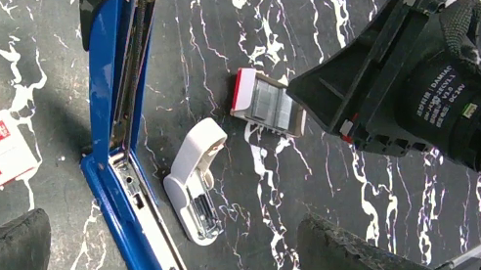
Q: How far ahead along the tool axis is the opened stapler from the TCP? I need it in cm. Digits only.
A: 8.8
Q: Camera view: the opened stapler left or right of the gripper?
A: left
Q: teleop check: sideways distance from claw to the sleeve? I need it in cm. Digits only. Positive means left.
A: -15.1
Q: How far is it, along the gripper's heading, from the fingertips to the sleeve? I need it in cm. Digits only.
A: 11.4
